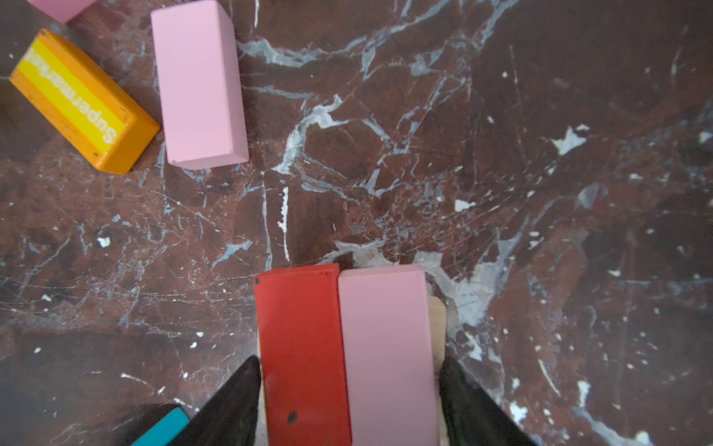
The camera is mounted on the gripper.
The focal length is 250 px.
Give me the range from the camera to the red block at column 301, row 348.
0.086 m

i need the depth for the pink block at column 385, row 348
0.085 m

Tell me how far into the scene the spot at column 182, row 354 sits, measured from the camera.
0.122 m

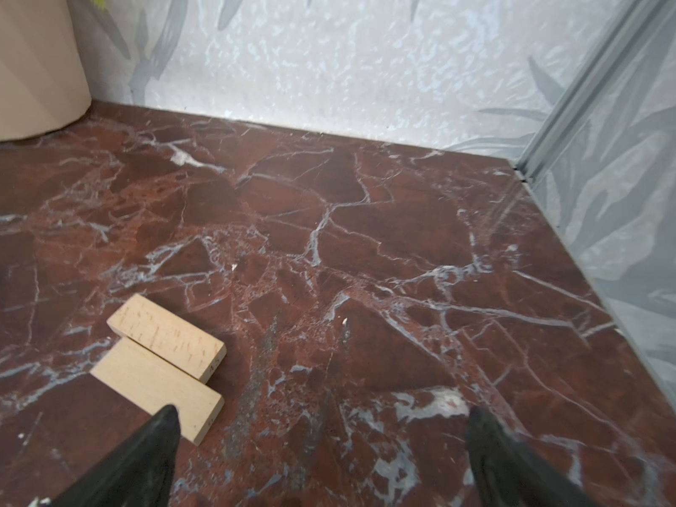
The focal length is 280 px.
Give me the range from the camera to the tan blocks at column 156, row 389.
0.163 m

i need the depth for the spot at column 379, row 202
0.331 m

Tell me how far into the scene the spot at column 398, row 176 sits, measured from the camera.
0.372 m

